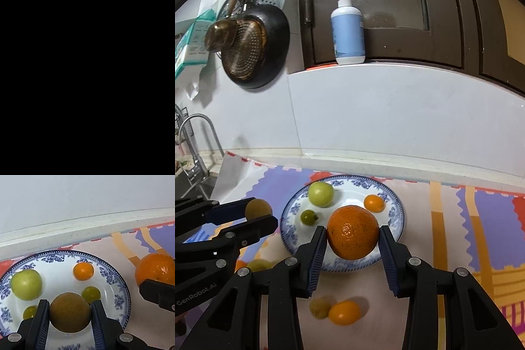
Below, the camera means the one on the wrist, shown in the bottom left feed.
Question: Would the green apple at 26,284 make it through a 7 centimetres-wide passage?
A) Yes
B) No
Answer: A)

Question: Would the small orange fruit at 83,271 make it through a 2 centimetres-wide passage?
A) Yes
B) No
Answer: B)

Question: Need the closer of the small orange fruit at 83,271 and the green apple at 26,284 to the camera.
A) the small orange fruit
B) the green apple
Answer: B)

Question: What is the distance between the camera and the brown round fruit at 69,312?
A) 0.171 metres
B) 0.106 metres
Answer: B)

